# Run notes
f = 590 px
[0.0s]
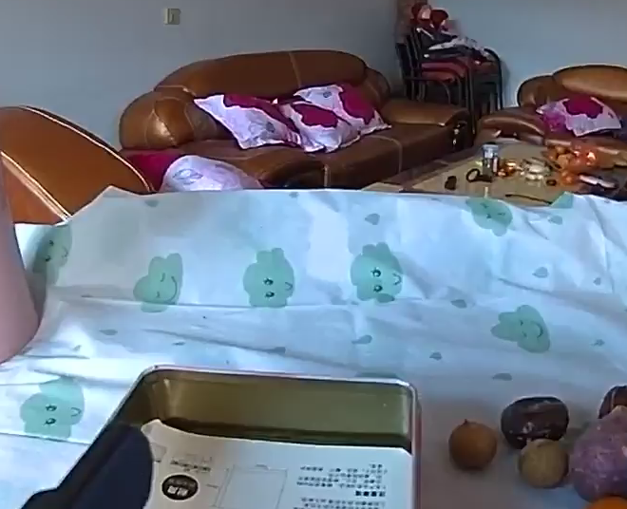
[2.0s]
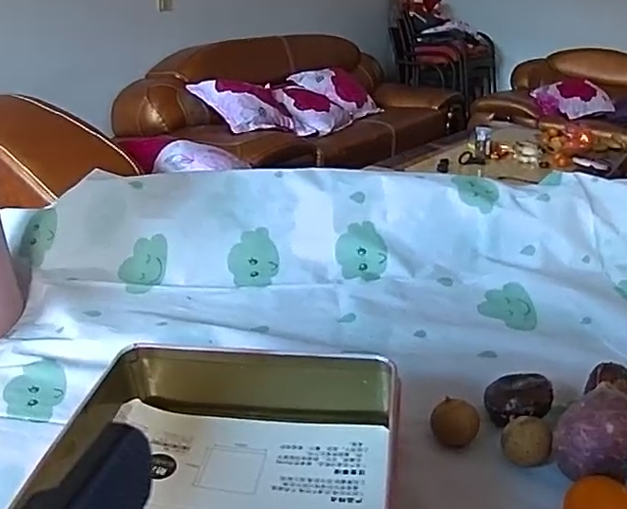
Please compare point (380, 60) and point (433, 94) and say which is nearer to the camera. Point (433, 94)
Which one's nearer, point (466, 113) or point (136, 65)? Point (136, 65)
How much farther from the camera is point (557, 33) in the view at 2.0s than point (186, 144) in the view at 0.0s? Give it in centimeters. 143.2 cm
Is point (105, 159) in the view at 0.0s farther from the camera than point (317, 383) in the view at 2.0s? Yes
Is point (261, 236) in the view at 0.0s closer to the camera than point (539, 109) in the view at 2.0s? Yes
